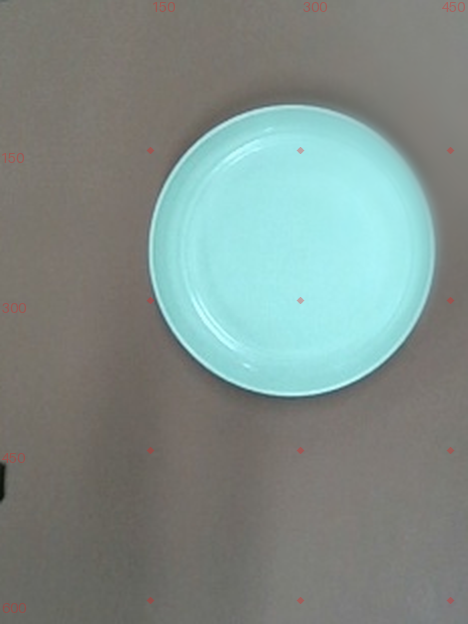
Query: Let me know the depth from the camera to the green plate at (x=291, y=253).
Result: 0.552 metres.
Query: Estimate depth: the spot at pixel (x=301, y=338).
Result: 0.553 metres.
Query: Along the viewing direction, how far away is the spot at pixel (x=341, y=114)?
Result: 0.523 metres.
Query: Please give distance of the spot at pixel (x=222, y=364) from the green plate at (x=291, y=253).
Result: 0.092 metres.
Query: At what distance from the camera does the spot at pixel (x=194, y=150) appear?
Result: 0.549 metres.
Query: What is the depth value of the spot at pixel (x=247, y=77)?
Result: 0.558 metres.
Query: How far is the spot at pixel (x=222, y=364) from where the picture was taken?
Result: 0.555 metres.
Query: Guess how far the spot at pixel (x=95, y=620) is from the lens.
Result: 0.608 metres.
